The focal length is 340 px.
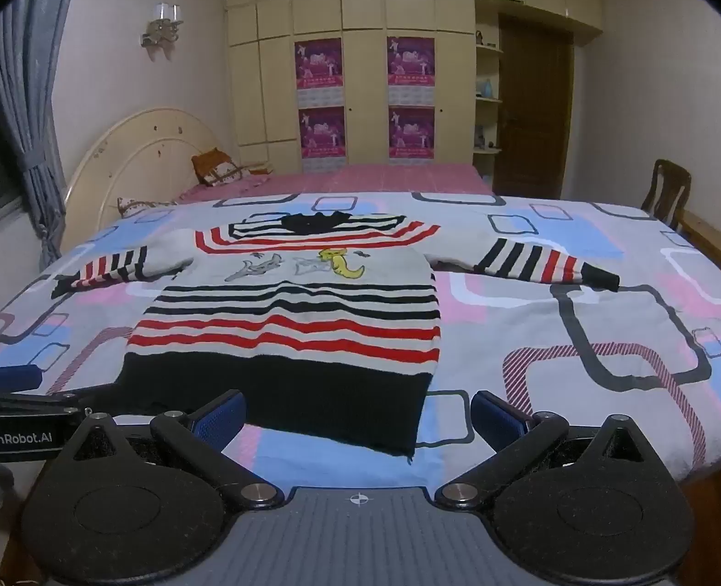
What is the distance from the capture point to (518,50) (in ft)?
8.167

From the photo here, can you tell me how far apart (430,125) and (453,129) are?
19.9cm

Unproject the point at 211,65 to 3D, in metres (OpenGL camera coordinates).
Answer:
(-1.179, 1.843, -2.101)

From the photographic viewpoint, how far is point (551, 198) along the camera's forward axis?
3.308 meters

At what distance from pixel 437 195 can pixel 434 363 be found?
66.6cm

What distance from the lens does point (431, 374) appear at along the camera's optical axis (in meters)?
0.339

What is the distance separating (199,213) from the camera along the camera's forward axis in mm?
872

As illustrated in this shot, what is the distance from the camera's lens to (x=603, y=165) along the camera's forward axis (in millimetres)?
2490

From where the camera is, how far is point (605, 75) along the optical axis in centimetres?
210.7

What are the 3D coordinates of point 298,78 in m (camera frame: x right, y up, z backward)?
(-0.519, 1.841, -2.472)

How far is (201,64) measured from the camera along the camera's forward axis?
1.965 meters

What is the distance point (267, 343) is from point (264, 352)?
0.014m

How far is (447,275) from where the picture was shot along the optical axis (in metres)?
0.522

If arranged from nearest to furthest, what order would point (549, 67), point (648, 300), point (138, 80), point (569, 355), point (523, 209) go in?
point (569, 355) < point (648, 300) < point (523, 209) < point (138, 80) < point (549, 67)

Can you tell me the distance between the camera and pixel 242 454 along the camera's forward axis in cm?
26.7

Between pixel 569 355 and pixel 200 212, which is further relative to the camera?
pixel 200 212

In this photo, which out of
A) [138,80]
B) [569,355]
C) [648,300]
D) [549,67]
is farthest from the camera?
[549,67]

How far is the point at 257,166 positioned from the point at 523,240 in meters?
2.705

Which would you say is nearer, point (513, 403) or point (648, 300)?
point (513, 403)

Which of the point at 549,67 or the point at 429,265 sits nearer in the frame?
the point at 429,265

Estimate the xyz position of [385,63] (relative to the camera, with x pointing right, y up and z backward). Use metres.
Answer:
(0.206, 1.914, -2.377)

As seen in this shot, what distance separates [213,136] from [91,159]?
51.50 inches

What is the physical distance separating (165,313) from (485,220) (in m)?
0.674
